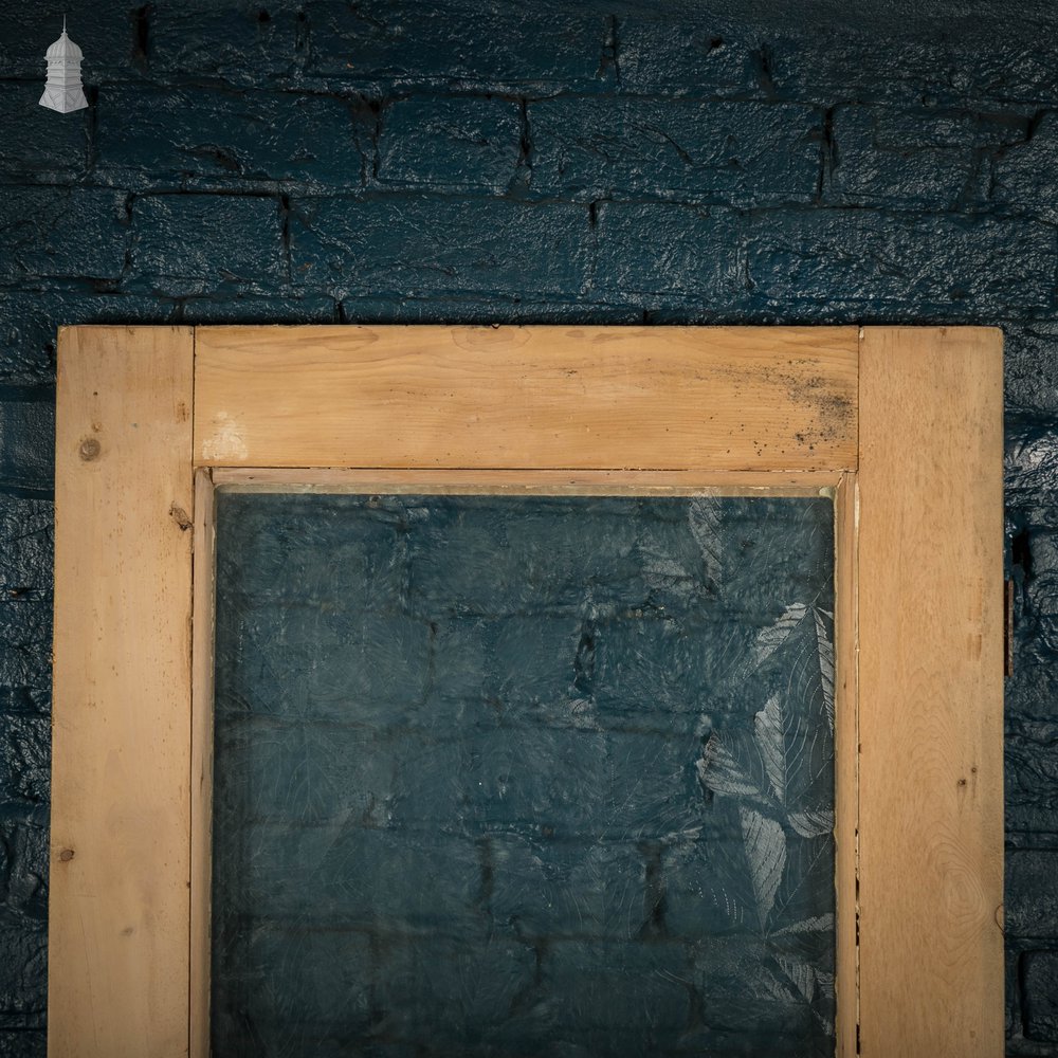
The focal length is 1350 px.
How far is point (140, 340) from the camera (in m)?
1.02
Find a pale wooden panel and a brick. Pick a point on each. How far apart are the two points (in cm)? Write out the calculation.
Pale wooden panel: pixel (528, 400), depth ≈ 101.3 cm
Brick: pixel (487, 312), depth ≈ 103.6 cm
Gap across the image ≈ 7.6 cm
Depth gap = 103.6 - 101.3 = 2.3 cm
Total distance = sqrt(gap across the image^2 + depth gap^2) = sqrt(7.6^2 + 2.3^2) = 7.9 cm
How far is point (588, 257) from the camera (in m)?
1.04
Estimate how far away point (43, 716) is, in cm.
104.4
